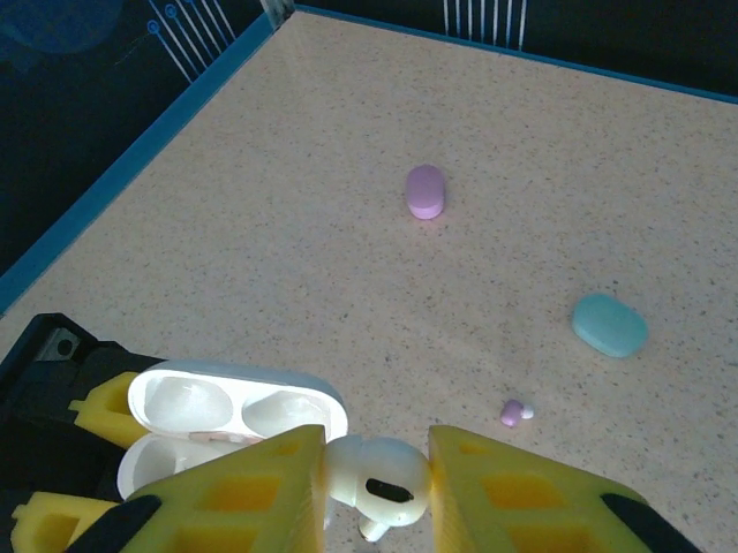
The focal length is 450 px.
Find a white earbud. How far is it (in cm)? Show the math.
Position in the image: (379, 484)
Edges: (328, 488), (430, 488)
Size in pixels = 430 - 328 = 102 px
True size ≈ 1.9 cm
Distance = focal length × true size / size in pixels = 450 × 1.9 / 102 = 8.4 cm
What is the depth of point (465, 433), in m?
0.084
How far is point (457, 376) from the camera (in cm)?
40.5
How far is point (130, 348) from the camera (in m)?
0.498
